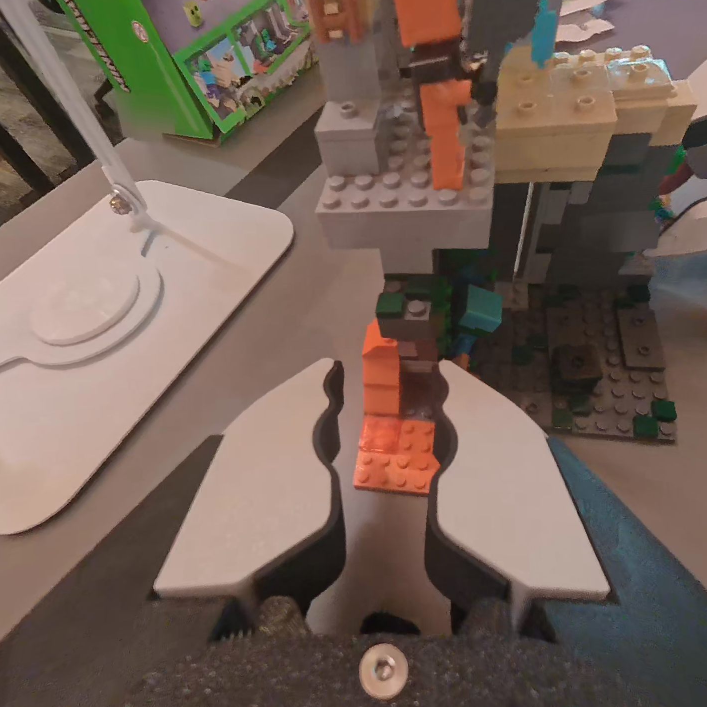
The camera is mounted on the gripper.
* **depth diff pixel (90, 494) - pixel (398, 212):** 0.085 meters.
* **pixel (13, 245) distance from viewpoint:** 0.323 meters.
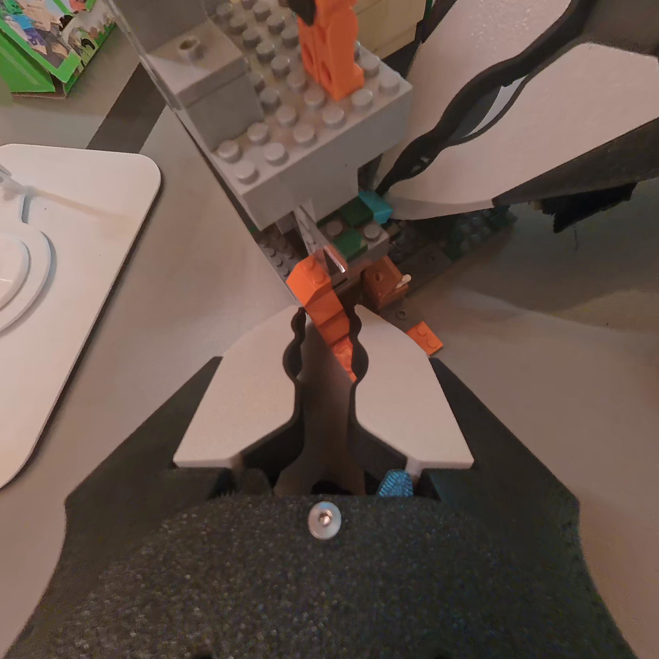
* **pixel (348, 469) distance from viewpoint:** 0.130 meters.
